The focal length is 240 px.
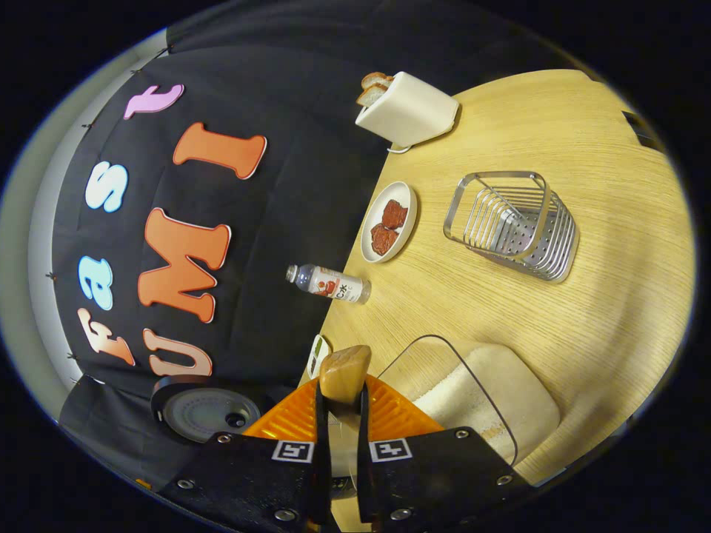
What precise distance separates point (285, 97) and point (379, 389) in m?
0.87

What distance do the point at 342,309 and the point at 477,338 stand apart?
19.43 inches

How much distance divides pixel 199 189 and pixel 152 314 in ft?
1.76

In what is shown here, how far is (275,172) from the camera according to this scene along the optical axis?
25.28 inches

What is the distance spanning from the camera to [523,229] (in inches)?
8.24

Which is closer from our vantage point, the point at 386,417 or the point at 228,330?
the point at 386,417

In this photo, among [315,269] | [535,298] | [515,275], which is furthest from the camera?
[315,269]

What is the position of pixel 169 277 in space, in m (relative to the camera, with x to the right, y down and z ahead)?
(-0.608, 0.036, 0.604)

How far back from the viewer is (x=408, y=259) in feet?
1.50

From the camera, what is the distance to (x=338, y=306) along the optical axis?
29.47 inches

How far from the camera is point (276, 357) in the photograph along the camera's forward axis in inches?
32.29

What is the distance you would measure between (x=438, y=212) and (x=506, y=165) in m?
0.17

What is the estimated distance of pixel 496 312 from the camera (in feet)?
0.78

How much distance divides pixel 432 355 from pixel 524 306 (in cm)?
16.2

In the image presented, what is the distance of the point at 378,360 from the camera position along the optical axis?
0.44 meters

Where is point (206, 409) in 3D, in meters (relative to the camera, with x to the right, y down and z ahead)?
(-0.264, 0.292, 0.288)

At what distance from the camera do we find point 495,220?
0.24 meters

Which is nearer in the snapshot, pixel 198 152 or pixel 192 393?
pixel 192 393

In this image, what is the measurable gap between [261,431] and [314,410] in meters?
0.03

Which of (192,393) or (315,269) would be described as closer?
(192,393)

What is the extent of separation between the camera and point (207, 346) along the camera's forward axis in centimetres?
71.5

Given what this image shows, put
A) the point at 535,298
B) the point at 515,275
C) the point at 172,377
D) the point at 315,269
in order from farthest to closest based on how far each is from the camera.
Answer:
the point at 315,269 → the point at 172,377 → the point at 515,275 → the point at 535,298

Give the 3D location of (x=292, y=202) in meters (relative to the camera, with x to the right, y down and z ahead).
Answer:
(-0.190, -0.225, 0.686)
